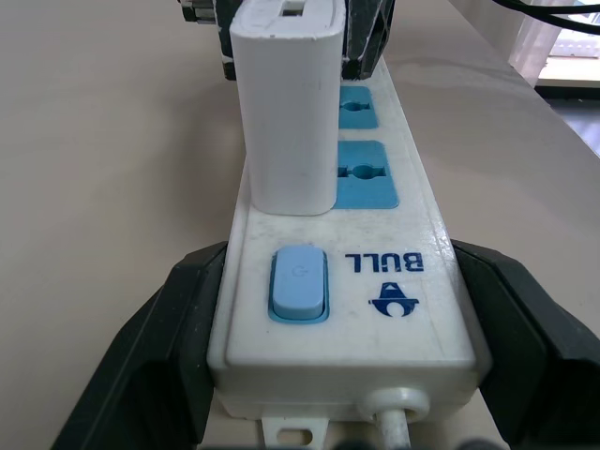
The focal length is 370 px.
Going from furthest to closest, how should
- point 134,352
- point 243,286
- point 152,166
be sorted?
point 152,166 → point 243,286 → point 134,352

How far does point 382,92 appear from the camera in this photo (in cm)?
15.0

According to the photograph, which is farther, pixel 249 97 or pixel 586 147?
pixel 586 147

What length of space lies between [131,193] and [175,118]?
0.058 metres

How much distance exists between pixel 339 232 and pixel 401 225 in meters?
0.016

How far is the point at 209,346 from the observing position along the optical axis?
7.2 centimetres

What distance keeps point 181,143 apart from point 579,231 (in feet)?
0.555

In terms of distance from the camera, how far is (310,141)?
0.083 metres

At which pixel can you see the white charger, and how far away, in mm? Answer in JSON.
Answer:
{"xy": [286, 104], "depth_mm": 75}

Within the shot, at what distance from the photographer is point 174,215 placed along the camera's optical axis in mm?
138

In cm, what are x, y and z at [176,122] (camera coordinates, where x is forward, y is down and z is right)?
(18.3, -5.2, -6.1)

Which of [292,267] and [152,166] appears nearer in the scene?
[292,267]

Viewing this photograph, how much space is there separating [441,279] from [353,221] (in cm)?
2.6

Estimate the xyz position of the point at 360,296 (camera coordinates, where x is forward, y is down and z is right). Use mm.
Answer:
(81, 15, 13)

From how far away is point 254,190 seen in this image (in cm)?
9.6

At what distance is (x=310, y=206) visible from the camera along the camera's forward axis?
0.096m

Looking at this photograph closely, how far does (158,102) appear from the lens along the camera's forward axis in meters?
0.196

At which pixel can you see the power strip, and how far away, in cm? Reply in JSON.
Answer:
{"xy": [341, 308], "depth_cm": 7.9}

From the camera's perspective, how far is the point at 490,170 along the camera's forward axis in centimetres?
16.5
